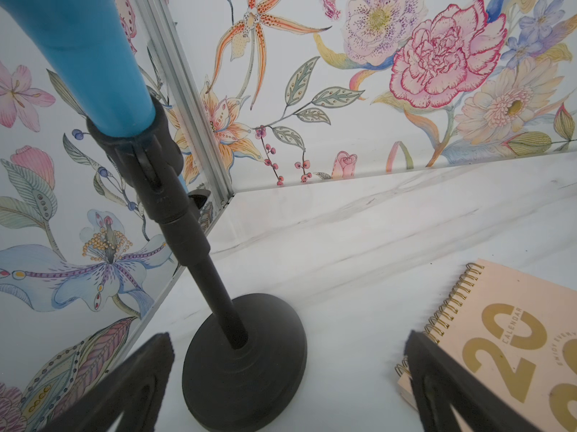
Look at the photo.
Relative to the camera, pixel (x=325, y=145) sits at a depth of 48.4 centimetres.
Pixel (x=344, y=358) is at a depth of 20.5 centimetres.
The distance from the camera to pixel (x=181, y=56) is 44.4 centimetres.
